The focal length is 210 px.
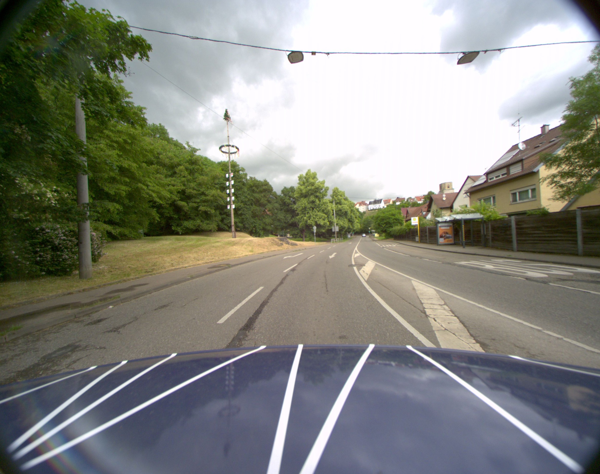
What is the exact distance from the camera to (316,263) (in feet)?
43.8

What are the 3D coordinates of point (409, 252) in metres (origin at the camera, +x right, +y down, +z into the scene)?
(9.38, 1.14, 18.22)

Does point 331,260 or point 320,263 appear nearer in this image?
point 320,263

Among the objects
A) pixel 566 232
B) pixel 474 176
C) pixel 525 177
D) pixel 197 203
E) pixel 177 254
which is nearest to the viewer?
pixel 566 232

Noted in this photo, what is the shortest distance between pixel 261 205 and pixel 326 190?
81.3 ft

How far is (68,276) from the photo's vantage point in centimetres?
817

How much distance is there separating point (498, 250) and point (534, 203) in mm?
11942

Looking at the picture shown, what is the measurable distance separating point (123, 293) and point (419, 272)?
1109 cm

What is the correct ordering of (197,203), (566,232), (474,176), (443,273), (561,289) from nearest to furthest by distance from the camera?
(561,289) < (443,273) < (566,232) < (197,203) < (474,176)

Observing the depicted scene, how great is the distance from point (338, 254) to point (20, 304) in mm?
16785

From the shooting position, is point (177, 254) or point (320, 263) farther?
point (177, 254)

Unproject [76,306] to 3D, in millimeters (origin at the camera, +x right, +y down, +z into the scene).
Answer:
(-5957, 1767, 5586)

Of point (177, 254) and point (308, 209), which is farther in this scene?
point (308, 209)

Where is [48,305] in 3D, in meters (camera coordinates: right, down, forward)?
(-6.70, 1.75, 5.59)

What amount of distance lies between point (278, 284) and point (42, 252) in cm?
847

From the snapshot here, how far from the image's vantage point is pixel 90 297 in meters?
6.25

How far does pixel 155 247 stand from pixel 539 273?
23.2m

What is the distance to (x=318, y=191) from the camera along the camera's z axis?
138 ft

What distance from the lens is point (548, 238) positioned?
10.5 metres

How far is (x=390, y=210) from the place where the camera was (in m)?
48.1

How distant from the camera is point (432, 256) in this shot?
581 inches

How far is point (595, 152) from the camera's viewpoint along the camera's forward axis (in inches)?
348

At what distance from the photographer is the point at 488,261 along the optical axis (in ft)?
36.1
